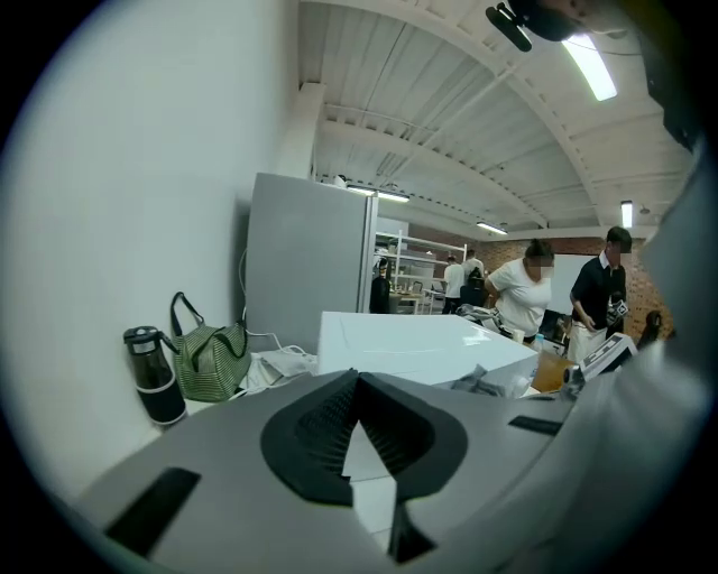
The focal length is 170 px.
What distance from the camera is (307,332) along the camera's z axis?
2.760ft

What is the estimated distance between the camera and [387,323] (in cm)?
44.4

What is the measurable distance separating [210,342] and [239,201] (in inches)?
29.94

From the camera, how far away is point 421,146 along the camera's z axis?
215.1 centimetres

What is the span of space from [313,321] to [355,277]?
316 mm

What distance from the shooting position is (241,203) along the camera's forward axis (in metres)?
0.78

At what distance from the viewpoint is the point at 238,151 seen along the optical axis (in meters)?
0.61

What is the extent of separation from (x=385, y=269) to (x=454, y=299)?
2.64 metres

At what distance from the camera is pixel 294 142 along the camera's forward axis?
125.1 centimetres

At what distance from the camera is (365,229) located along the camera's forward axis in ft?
2.86

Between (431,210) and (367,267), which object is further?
(431,210)

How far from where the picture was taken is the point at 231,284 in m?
0.78

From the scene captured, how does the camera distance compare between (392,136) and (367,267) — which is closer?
(367,267)

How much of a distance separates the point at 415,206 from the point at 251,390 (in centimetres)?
529.3

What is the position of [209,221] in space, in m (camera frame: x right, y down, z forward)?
(-0.628, -0.258, 0.537)

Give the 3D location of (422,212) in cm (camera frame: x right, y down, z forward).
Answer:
(187.0, -218.2, 479.3)

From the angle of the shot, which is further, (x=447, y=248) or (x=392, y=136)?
(x=447, y=248)
